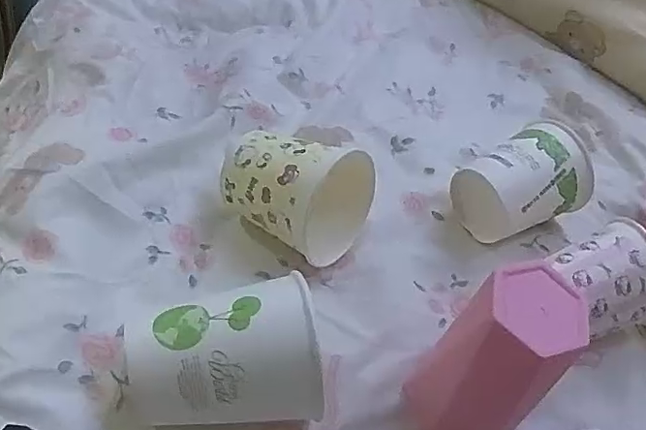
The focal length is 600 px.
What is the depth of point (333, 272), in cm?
35.0
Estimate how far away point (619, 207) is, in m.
0.434
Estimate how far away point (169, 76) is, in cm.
45.0
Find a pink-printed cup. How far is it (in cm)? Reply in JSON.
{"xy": [617, 277], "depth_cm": 30.7}
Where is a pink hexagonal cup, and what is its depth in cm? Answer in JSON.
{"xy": [491, 364], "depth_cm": 24.3}
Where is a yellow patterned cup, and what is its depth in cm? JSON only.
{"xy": [297, 194], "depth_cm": 31.3}
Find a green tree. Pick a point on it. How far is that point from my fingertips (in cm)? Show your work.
Where the fingertips would meet: at (300, 419), depth ≈ 13.1 cm
Green tree: at (181, 328), depth ≈ 24.7 cm
Forward = object depth − fingertip depth = 24.7 − 13.1 = 11.6 cm
Right of the fingertips ≈ -5.0 cm
Down from the fingertips ≈ -0.7 cm
Distance = √(forward² + right² + down²) = √(11.6² + (-5.0)² + (-0.7)²) = 12.7 cm
